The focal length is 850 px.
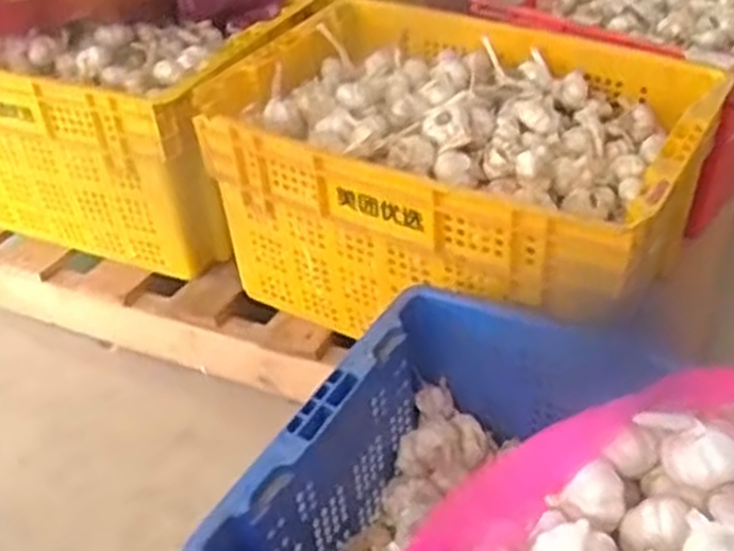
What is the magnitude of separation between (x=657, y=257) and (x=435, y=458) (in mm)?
413

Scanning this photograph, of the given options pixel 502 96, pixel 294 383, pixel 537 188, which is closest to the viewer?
pixel 537 188

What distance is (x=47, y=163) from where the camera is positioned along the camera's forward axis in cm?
119.1

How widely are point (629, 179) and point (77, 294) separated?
0.814 m

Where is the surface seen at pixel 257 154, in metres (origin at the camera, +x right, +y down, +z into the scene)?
(-0.124, -0.138, 0.972)

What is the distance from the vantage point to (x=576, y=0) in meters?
1.275

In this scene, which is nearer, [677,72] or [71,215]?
[677,72]

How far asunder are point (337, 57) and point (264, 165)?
0.248 metres

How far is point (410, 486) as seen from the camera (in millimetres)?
885

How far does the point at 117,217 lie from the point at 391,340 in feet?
1.727

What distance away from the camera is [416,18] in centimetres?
117.4

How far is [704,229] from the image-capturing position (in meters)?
1.272

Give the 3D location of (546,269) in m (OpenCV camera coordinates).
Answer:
(0.183, -0.006, 0.860)

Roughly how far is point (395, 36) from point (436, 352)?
0.498 metres

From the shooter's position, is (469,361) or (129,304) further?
(129,304)

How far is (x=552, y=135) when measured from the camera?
37.11 inches

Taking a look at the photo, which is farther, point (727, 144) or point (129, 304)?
point (129, 304)

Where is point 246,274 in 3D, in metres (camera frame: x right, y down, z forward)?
(-0.164, -0.001, 1.161)

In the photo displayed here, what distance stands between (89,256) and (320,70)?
0.459 meters

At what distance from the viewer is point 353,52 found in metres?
1.247

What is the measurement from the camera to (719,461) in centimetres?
48.1

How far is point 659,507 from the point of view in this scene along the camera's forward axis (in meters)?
0.493

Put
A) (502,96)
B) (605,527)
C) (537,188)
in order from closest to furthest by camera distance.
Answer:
(605,527), (537,188), (502,96)
